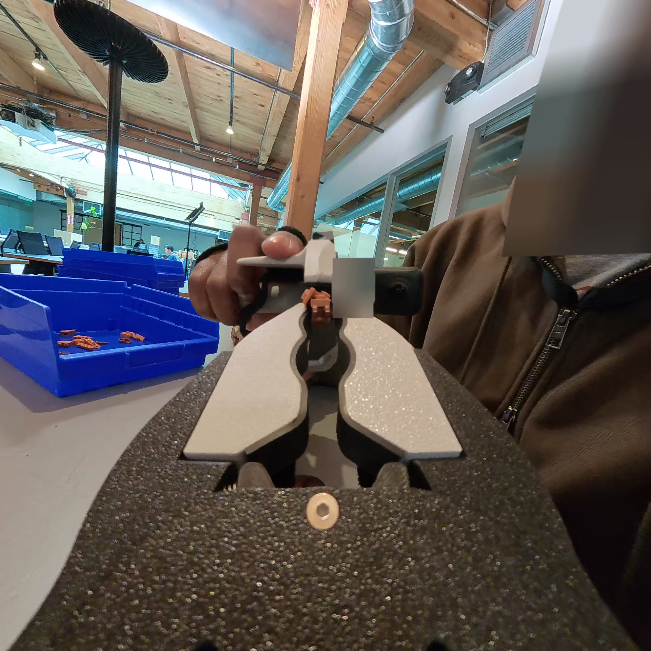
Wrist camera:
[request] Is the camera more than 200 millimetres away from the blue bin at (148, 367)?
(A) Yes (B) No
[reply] (A) Yes
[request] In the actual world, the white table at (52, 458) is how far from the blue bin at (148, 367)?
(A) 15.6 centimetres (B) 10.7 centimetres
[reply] (A) 15.6 centimetres
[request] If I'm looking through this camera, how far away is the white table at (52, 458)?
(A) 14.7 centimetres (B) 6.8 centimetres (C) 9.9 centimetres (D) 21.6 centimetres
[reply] (D) 21.6 centimetres
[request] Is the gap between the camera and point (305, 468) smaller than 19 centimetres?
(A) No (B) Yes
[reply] (A) No
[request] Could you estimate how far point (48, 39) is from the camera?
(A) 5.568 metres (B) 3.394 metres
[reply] (B) 3.394 metres
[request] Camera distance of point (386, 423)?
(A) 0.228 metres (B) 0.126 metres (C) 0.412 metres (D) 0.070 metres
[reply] (D) 0.070 metres
